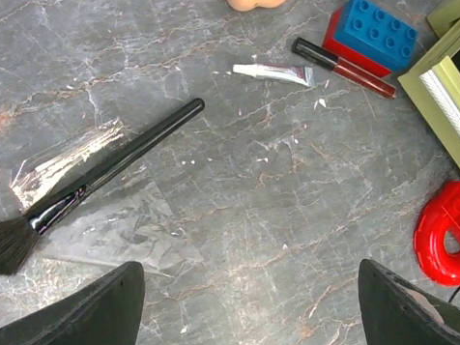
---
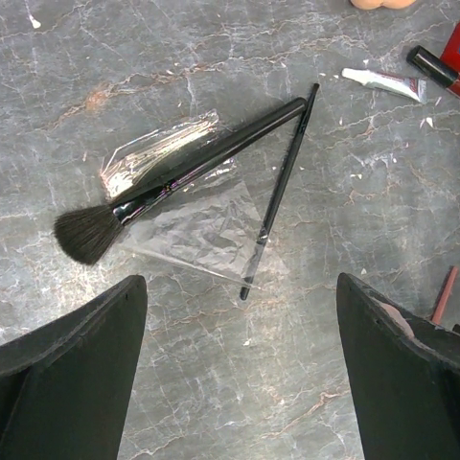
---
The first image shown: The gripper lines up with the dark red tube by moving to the right.
